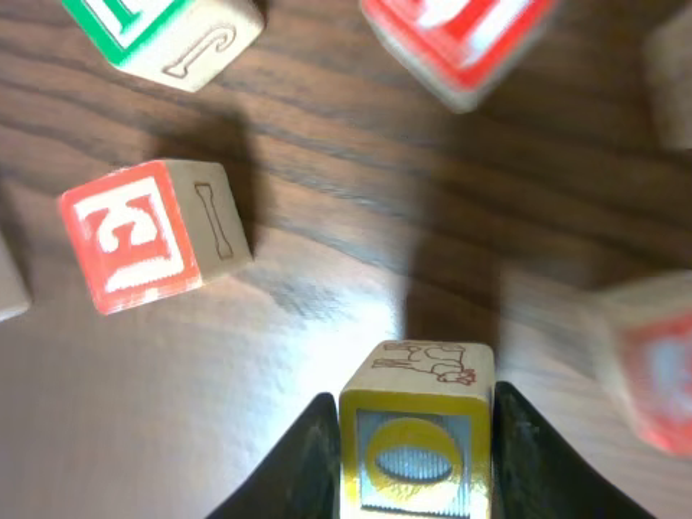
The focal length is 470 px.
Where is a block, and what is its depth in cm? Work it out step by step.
Location: (153, 222)
Edge pixels: (134, 168), (175, 293)
Apparent size = sqrt((175 - 134)**2 + (293 - 168)**2) = 132 px
True size ~ 3.0 cm
Distance = focal length * true size / apparent size = 470 * 3.0 / 132 = 10.7 cm
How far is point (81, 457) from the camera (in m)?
0.16
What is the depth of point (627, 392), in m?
0.11
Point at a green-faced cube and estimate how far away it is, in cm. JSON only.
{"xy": [169, 41], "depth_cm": 10.5}
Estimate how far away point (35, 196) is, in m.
0.14
